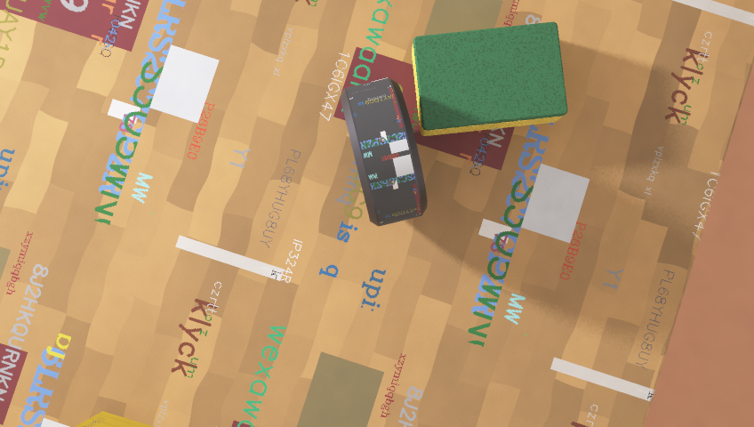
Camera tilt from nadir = 3°
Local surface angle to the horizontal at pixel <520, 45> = 0°
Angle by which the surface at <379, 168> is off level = 17°
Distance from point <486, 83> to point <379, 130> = 9.4 cm
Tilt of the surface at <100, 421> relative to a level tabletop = 90°
